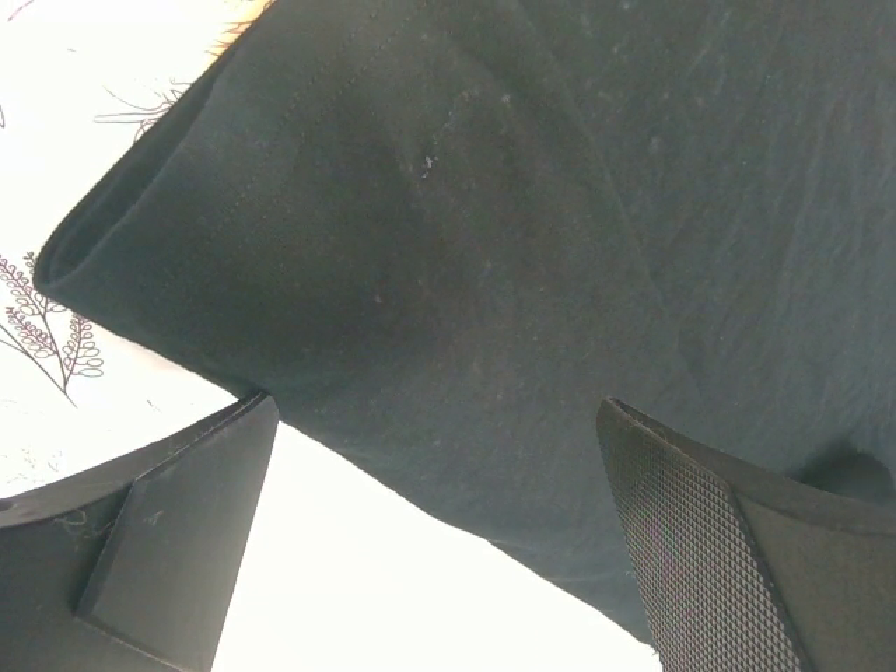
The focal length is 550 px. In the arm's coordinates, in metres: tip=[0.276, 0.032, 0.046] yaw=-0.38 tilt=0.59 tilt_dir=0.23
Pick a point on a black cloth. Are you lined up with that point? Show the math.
Black cloth: pixel (443, 224)
Spot straight below the gripper: (383, 349)
Error right in the picture ≈ 0.020 m
Error up in the picture ≈ 0.038 m
Picture right, in the arm's axes = (cos(yaw), sin(yaw)) = (cos(-0.38), sin(-0.38)) = (0.929, -0.371)
Picture up, in the arm's axes = (-sin(yaw), cos(yaw)) = (0.371, 0.929)
Move = error right × picture right + error up × picture up = 0.020 × (0.929, -0.371) + 0.038 × (0.371, 0.929) = (0.033, 0.028) m
Target = tip + move = (0.276, 0.032) + (0.033, 0.028) = (0.309, 0.060) m
Distance to move = √(0.033² + 0.028²) = 0.043 m
Lined up (within 0.02 m)? 0.043 ≥ 0.02, so no
